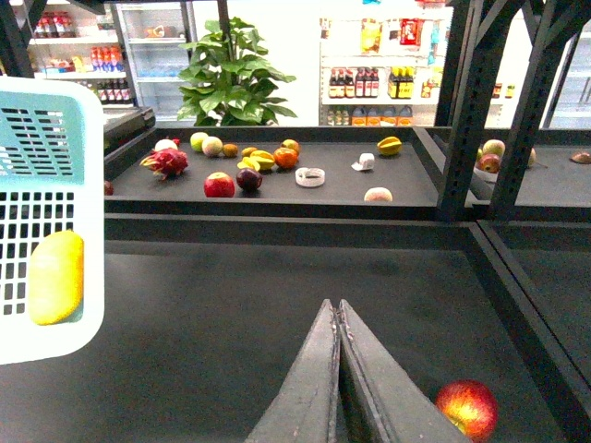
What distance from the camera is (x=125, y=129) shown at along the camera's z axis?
141.5cm

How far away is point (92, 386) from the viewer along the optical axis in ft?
1.92

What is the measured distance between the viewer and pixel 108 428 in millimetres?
527

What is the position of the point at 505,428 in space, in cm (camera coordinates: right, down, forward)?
(29.5, 28.6, 51.3)

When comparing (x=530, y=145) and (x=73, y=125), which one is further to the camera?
(x=530, y=145)

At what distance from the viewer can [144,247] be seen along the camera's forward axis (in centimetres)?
91.8

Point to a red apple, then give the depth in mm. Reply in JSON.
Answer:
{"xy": [466, 406], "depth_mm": 475}

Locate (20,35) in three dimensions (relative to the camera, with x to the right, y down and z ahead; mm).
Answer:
(-618, -428, 820)

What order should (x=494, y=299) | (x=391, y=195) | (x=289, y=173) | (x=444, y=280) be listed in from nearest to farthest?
1. (x=494, y=299)
2. (x=444, y=280)
3. (x=391, y=195)
4. (x=289, y=173)

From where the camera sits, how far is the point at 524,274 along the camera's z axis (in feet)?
2.34

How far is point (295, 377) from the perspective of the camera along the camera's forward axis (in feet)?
0.23

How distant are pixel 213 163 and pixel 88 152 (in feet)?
3.34

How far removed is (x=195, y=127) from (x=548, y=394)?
59.86 inches

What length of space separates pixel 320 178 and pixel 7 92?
37.03 inches

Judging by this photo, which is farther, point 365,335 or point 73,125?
point 73,125

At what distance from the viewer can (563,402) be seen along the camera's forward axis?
513 mm

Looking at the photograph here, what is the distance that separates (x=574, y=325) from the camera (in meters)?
0.67

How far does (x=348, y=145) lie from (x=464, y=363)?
1091 mm
